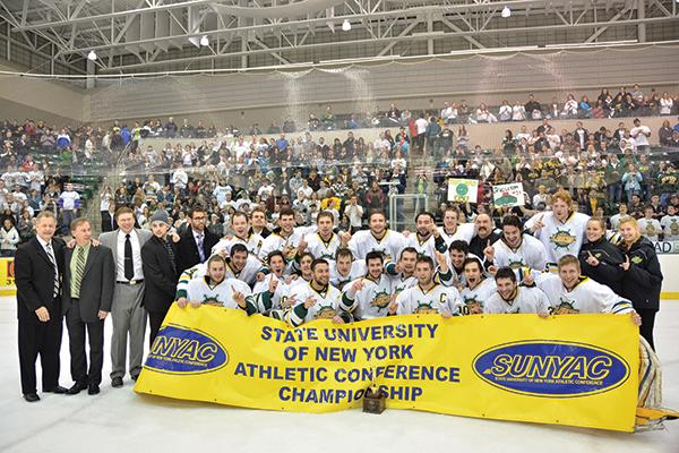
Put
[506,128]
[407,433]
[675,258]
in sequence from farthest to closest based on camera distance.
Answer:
[506,128], [675,258], [407,433]

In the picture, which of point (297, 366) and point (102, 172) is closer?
point (297, 366)

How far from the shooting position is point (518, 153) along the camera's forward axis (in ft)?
34.4

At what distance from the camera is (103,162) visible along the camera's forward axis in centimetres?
1204

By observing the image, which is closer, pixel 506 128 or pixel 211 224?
pixel 211 224

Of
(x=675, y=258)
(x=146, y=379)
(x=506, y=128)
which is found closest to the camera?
(x=146, y=379)

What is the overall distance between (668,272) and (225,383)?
8154mm

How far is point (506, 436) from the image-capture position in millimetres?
3395

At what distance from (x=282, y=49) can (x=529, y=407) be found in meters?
19.6

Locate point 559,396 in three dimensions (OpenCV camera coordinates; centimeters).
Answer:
(137, 106, 354)

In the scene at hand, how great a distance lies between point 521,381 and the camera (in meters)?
3.63

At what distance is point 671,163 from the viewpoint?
9734 millimetres

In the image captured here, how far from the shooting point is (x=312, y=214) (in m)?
10.2

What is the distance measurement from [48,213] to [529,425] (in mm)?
3714

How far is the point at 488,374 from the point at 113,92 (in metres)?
12.3

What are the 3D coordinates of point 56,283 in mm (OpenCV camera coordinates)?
(-2140, 431, 4309)

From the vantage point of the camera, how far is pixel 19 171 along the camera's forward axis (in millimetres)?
11672

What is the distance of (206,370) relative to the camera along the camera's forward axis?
407 cm

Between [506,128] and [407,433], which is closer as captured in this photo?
[407,433]

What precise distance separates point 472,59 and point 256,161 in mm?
6107

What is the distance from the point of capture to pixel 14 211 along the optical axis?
1093cm

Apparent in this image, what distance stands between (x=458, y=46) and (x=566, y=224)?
18.6m

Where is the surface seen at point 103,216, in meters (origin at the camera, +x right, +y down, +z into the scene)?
(-4.56, -0.19, 11.03)
